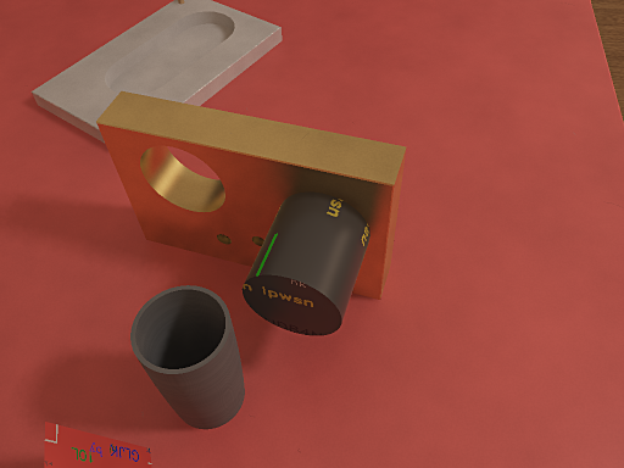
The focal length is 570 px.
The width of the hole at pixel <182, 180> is 1.7 in.
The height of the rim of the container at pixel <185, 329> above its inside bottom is 2.3 in.
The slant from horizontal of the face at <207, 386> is 89°.
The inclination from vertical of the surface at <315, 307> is 0°.
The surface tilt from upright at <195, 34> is 90°.
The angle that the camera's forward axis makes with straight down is 38°.
